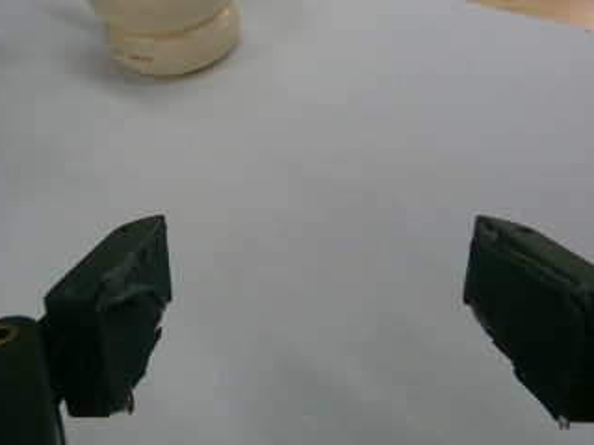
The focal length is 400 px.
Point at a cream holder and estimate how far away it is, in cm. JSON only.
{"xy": [169, 36], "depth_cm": 26.8}
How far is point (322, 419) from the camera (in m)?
0.15
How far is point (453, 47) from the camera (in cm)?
29.5
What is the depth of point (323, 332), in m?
0.17
